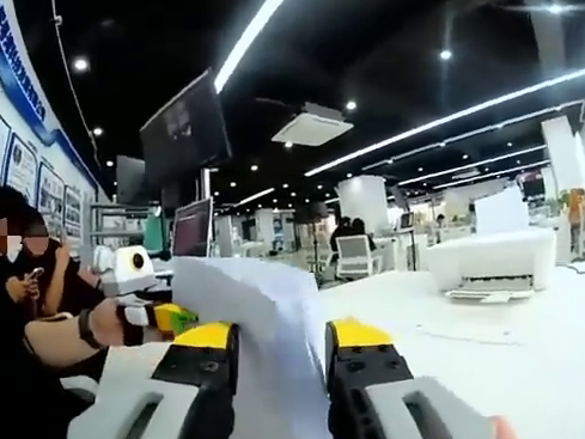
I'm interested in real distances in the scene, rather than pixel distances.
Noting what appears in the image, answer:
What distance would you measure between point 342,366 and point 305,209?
4.931 m

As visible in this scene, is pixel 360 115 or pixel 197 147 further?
pixel 360 115

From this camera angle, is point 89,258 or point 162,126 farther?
point 89,258

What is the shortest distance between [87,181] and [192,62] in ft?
10.687

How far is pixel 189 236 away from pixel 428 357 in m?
0.911

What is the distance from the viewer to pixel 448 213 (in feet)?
17.036

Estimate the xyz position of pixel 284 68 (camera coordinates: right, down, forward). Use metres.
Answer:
(-0.079, -1.718, 2.513)

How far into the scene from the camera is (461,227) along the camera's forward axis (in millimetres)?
4605

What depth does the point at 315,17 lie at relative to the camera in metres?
1.774

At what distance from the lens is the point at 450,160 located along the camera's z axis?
530.6cm

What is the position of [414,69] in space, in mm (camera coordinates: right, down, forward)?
(1581, -1871, 2518)

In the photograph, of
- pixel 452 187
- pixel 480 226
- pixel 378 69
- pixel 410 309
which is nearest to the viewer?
pixel 410 309

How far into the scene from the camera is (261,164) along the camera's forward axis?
5.186 meters

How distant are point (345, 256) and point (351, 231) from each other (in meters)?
0.373

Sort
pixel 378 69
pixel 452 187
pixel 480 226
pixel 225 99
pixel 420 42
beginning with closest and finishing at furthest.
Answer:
pixel 480 226 → pixel 420 42 → pixel 378 69 → pixel 225 99 → pixel 452 187

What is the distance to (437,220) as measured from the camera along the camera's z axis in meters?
5.256

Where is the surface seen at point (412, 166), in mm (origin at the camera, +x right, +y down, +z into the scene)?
(3042, -1300, 5785)

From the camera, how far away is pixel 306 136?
12.068ft

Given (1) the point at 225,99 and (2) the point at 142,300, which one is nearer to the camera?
(2) the point at 142,300

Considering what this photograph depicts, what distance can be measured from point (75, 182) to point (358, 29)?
440.3 centimetres

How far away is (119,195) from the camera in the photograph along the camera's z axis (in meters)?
1.368

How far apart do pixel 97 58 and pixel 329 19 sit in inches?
94.80

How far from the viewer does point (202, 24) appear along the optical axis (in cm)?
168.1
